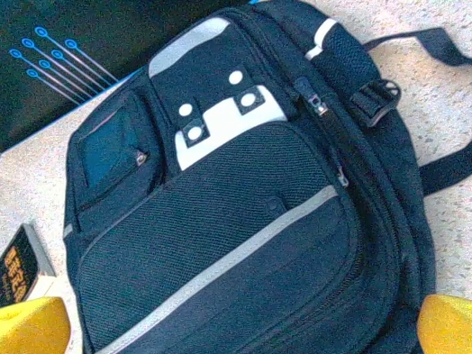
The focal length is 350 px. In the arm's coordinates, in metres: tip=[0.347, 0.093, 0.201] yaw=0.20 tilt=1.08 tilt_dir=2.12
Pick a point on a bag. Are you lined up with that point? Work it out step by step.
Bag: pixel (245, 234)
Where the gripper would land if it went straight down: (377, 348)
Offset right in the image ≈ -0.071 m
Offset up in the image ≈ 0.076 m
Image right, in the arm's axes = (cos(yaw), sin(yaw)) = (cos(0.20), sin(0.20)) = (0.980, 0.199)
Image up, in the arm's axes = (-sin(yaw), cos(yaw)) = (-0.199, 0.980)
Move = offset right × image right + offset up × image up = -0.071 × (0.980, 0.199) + 0.076 × (-0.199, 0.980) = (-0.085, 0.060) m
Goal = tip + move = (0.347, 0.093) + (-0.085, 0.060) = (0.262, 0.153) m
Length of the move = √((-0.085)² + 0.060²) = 0.104 m
Lined up (within 0.02 m)? 0.104 ≥ 0.02, so no
